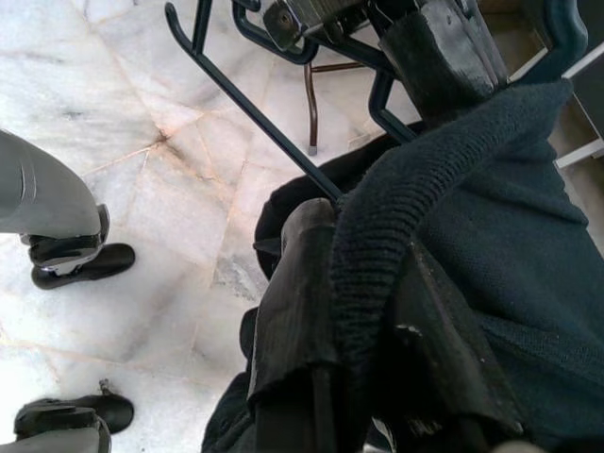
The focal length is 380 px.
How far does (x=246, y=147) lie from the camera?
951mm

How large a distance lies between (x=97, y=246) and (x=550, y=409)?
0.53m

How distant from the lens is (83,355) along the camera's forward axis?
0.68 m

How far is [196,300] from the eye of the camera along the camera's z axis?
31.32 inches

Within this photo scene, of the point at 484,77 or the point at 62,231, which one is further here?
the point at 62,231

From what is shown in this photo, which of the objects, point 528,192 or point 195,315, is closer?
point 528,192

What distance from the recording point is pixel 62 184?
0.37 m

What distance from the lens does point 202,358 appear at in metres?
0.76

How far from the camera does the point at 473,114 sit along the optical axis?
89 mm

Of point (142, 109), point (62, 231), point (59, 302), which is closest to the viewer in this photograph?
point (62, 231)

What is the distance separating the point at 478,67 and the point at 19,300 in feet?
2.66

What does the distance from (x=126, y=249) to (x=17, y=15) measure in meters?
0.64

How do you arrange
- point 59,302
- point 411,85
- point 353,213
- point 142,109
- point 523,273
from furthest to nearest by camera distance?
1. point 142,109
2. point 59,302
3. point 411,85
4. point 523,273
5. point 353,213

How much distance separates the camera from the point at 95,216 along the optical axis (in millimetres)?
459

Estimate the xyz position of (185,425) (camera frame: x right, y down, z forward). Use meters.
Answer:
(-0.217, 0.373, 0.703)

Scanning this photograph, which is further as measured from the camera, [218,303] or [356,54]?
[218,303]

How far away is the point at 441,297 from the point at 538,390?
0.202 feet

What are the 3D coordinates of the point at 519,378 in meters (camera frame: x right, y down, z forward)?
(0.055, 0.040, 0.098)

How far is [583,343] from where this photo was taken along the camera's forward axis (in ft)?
0.33

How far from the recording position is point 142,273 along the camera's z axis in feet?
2.53

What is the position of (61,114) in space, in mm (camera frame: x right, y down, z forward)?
(-529, -233, 838)

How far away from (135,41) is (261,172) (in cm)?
45.3

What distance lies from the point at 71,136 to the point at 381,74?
86.6 cm
